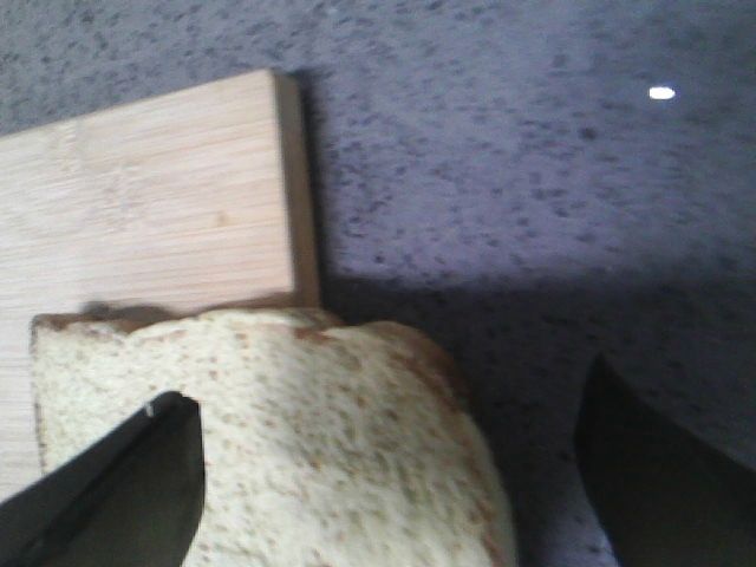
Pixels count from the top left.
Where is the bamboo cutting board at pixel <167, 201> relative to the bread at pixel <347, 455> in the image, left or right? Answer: Left.
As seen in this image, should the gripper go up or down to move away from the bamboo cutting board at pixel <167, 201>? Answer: Down.
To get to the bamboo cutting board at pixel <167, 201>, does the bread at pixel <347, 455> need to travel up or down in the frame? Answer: Up.
